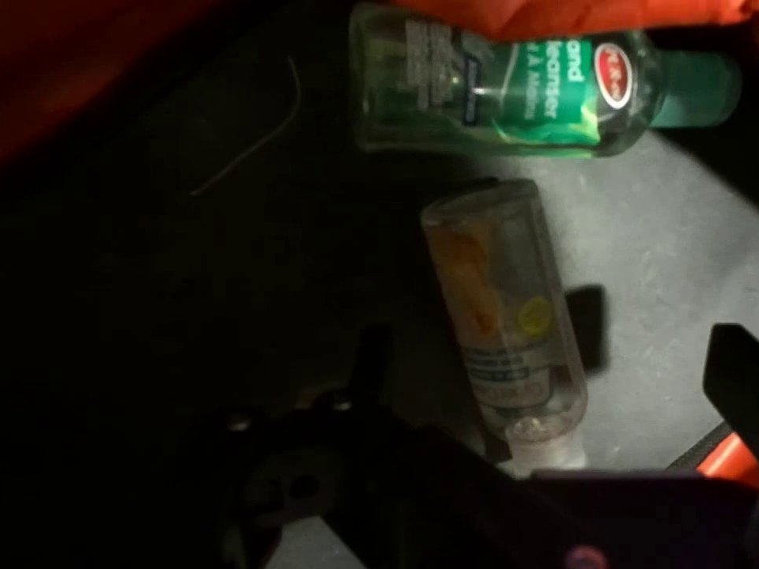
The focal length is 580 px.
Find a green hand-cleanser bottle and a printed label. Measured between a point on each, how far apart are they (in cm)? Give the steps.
Green hand-cleanser bottle: at (460, 93), depth ≈ 15.1 cm
Printed label: at (611, 58), depth ≈ 16.0 cm
Difference in the image plane ≈ 4.4 cm
Depth difference = 16.0 − 15.1 = 0.9 cm
Distance = √(difference in the image plane² + depth difference²) = √(4.4² + 0.9²) = 4.5 cm
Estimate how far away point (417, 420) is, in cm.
19.7
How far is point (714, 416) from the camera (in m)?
0.223
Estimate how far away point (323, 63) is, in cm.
16.5
